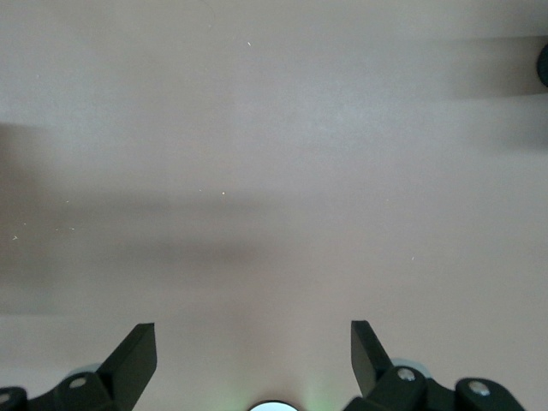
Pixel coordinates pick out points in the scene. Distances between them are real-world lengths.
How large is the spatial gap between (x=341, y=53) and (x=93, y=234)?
1.933 ft

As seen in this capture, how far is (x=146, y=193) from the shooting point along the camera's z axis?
644 millimetres

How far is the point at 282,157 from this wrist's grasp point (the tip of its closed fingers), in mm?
486

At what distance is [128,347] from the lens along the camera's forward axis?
12.8 centimetres

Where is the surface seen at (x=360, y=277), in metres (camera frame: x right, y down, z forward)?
(0.167, 0.142, 0.660)

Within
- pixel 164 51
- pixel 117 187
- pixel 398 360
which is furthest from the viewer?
pixel 398 360

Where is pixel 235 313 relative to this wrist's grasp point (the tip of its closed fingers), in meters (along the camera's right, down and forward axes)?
(-0.072, 0.161, 0.518)

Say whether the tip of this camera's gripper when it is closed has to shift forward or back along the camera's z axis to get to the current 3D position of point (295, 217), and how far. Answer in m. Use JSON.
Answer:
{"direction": "forward", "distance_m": 0.480}

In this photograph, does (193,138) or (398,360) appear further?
(398,360)

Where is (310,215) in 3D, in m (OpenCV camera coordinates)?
(0.066, 0.016, 0.642)

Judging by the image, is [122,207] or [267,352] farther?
[267,352]

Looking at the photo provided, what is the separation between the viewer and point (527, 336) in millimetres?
672

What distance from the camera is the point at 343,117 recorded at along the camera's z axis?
23.97 inches

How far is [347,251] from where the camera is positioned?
0.652m

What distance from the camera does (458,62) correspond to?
23.06 inches

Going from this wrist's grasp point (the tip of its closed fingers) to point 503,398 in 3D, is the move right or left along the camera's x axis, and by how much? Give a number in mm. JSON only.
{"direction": "right", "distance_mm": 74}

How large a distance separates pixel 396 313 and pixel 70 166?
27.94 inches

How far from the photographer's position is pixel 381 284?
662 mm

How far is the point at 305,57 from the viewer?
593mm

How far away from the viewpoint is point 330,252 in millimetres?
653

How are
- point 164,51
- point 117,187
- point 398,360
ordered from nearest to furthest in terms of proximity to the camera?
point 164,51, point 117,187, point 398,360

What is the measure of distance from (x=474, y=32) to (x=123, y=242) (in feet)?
2.500

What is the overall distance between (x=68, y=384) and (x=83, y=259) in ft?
2.174

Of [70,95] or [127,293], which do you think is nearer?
[70,95]

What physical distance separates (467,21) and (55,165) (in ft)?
2.647

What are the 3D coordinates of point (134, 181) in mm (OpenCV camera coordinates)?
(-274, -50, 641)

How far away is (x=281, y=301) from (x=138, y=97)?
0.483 meters
